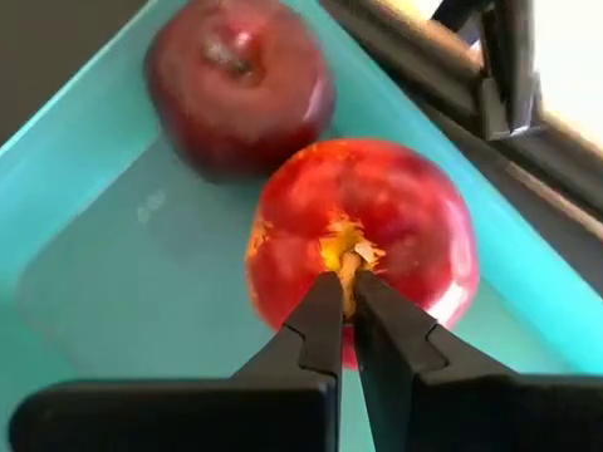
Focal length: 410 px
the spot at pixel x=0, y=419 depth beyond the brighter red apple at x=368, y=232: 0.038 meters
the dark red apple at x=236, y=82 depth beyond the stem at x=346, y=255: 0.021 meters
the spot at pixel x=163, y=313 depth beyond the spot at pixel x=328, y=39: 0.058 meters
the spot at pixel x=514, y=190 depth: 0.196 meters
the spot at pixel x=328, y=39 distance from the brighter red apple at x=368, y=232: 0.070 meters
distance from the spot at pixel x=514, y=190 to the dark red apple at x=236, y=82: 0.143 meters
